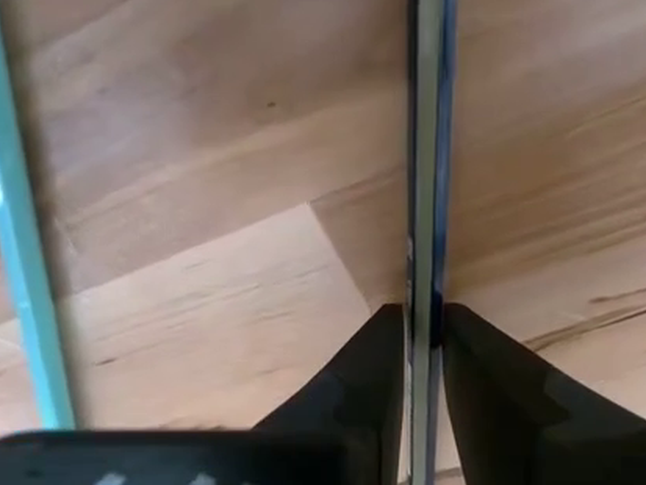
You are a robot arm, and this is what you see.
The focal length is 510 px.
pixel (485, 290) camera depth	105 mm
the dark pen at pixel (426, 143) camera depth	90 mm
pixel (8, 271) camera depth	118 mm
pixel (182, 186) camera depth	104 mm
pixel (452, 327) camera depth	92 mm
